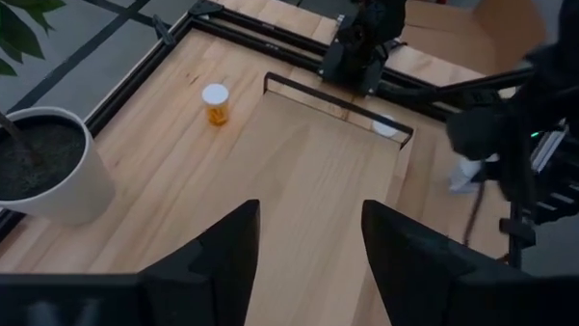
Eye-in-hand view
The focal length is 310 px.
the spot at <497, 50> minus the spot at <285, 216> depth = 1172 mm.
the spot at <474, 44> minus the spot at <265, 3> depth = 781 mm.
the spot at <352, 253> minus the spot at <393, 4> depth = -145 mm.
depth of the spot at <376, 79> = 642 mm.
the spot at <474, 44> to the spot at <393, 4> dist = 1347 mm.
